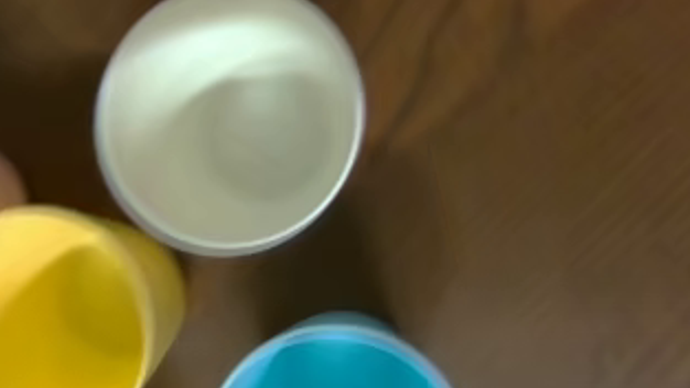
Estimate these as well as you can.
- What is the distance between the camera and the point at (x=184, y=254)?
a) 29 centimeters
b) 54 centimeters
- a
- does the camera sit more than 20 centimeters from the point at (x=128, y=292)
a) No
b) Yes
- b
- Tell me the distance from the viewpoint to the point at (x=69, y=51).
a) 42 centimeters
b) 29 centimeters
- b
